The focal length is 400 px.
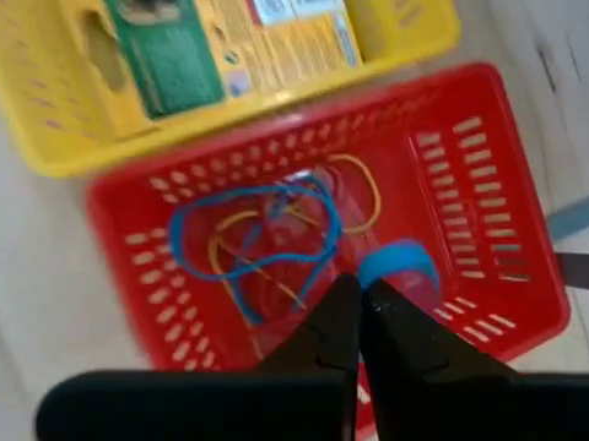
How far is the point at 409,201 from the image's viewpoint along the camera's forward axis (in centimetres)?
19.7

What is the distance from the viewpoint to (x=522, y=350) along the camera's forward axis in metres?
0.149

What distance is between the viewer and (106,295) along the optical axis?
0.175m

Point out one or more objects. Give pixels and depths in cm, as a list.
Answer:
- red basket (468, 159): 17.0 cm

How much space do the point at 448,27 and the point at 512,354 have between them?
0.127 meters

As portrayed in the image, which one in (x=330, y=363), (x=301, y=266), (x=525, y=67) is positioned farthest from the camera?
(x=525, y=67)

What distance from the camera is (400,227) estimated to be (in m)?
0.197

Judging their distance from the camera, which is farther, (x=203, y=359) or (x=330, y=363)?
(x=203, y=359)

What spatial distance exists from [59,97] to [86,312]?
0.088 meters

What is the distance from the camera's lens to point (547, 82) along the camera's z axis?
0.718 feet

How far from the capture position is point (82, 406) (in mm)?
37

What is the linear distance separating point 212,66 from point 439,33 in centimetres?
9.2

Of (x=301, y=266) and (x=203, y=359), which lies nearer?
(x=203, y=359)

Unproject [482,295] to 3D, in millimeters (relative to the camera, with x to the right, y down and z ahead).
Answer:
(91, 37, 186)

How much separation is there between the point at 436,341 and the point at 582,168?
221 mm

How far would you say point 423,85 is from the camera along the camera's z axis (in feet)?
0.469

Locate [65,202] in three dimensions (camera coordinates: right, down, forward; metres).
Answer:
(-0.096, -0.007, 0.173)

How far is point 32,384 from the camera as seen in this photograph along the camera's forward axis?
170 mm
